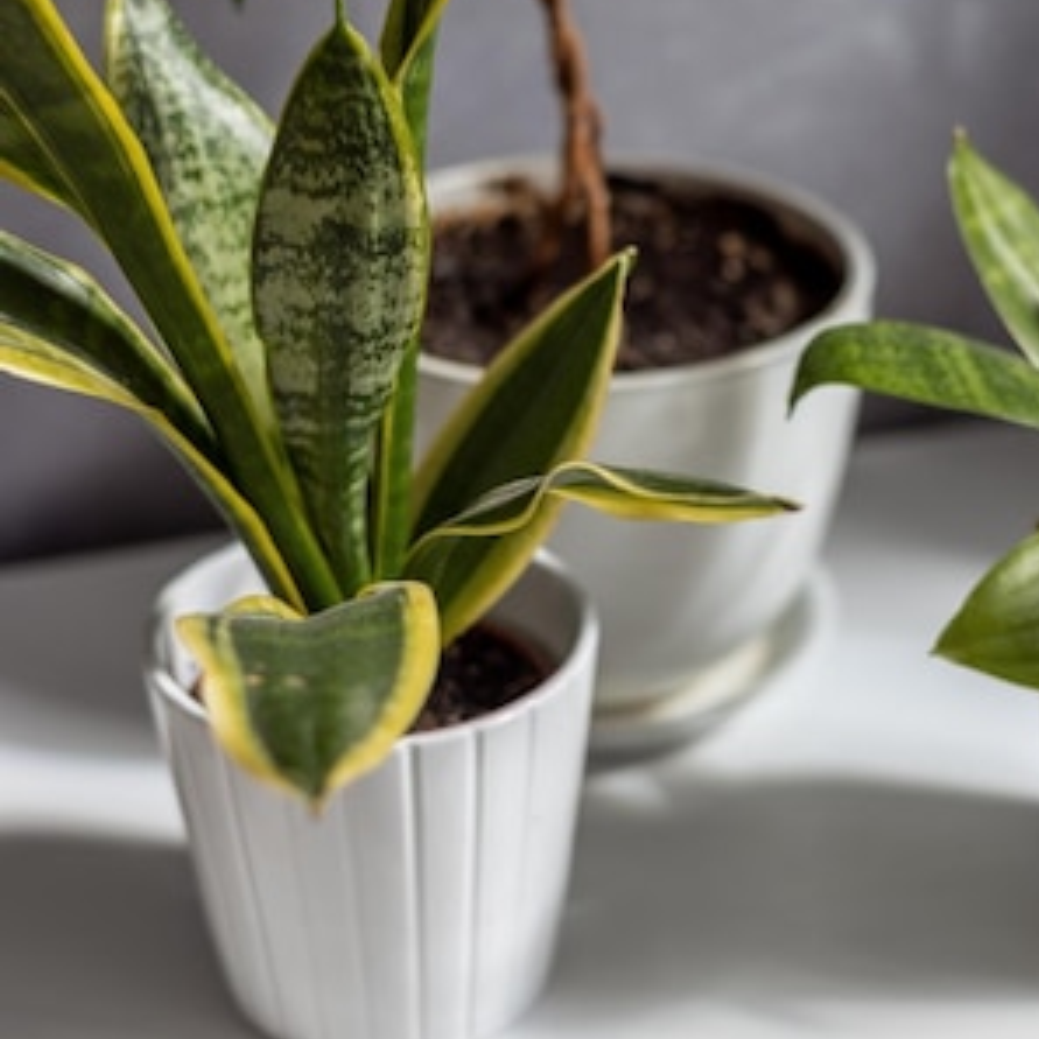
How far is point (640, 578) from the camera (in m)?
0.989
